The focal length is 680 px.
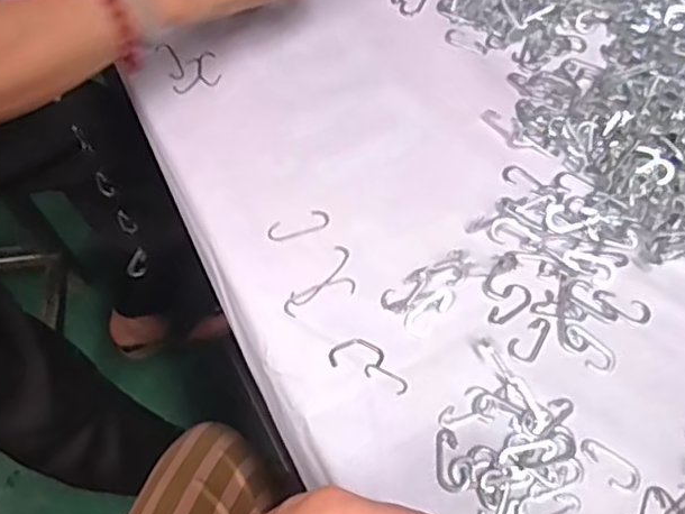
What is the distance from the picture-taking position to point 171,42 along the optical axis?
56.6 cm

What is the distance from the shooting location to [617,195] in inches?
19.44

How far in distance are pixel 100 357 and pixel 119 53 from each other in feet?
3.017

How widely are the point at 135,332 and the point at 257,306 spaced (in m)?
0.748

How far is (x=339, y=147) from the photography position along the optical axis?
51.9cm

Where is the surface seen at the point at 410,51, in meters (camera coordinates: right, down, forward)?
(0.055, -0.169, 0.566)

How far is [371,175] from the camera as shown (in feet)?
1.665

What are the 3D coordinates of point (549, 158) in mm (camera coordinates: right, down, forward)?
(153, -72, 514)

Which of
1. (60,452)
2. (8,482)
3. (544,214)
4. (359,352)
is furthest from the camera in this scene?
(8,482)

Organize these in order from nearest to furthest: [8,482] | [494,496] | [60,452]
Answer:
[494,496] < [60,452] < [8,482]

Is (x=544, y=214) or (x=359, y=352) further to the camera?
(x=544, y=214)

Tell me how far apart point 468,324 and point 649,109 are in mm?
221

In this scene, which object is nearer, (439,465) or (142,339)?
(439,465)

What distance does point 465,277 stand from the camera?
0.466 metres

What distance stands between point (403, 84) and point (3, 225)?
1.239m

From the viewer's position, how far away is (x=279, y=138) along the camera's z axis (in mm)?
520

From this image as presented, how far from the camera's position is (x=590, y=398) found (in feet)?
1.403

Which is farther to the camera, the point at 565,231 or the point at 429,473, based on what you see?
the point at 565,231

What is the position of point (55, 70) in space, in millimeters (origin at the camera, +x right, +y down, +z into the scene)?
(-185, -121, 434)

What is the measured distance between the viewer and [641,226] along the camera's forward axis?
0.480 metres

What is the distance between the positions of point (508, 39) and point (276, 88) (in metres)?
0.197

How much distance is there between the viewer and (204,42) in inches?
22.35

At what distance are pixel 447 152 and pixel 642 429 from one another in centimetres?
23.3
